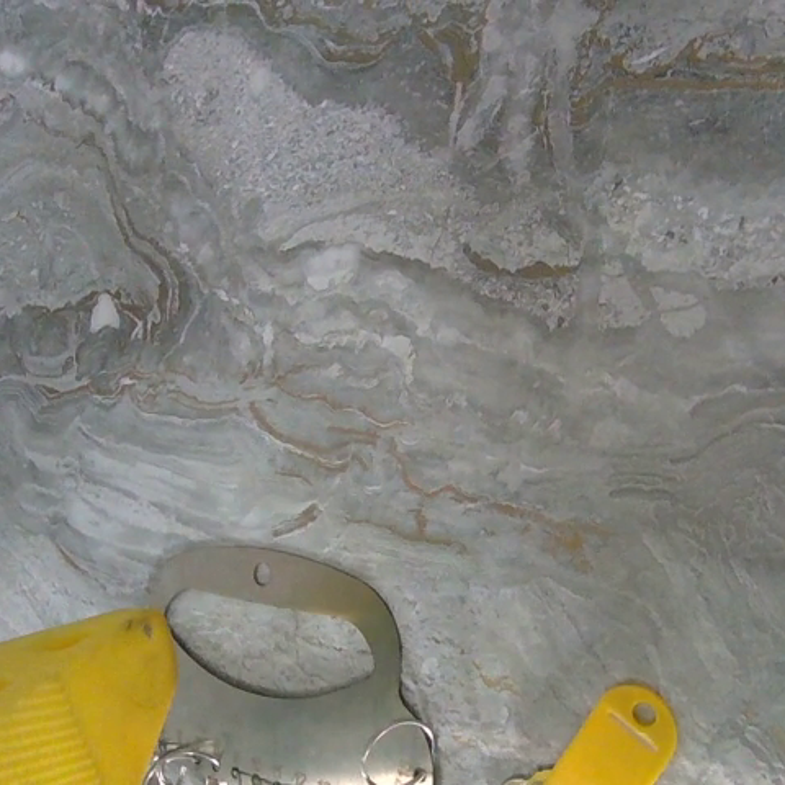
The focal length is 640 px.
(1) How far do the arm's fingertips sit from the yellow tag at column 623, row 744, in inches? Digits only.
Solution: 4
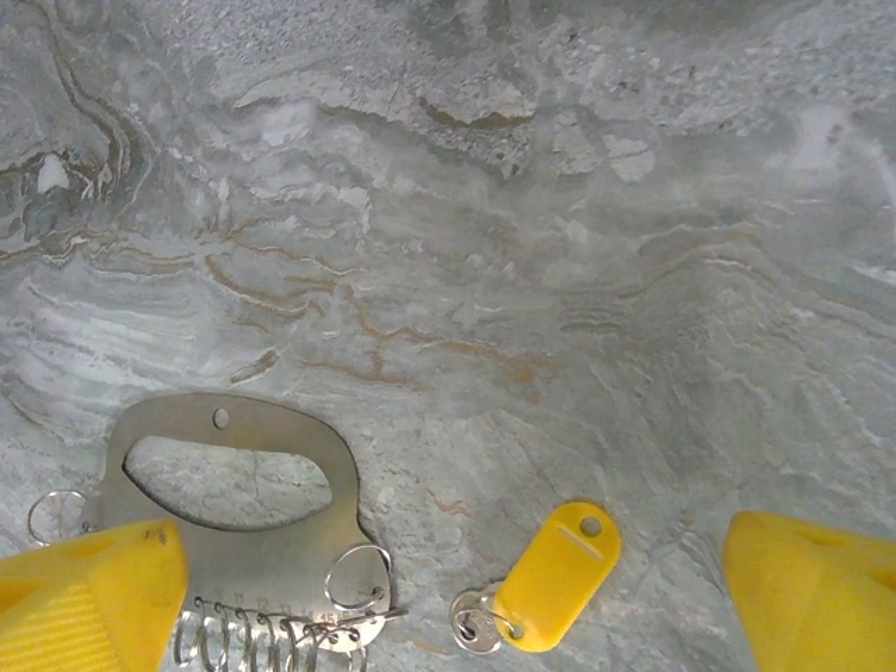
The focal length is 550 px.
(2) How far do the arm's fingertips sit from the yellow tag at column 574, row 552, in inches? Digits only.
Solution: 3
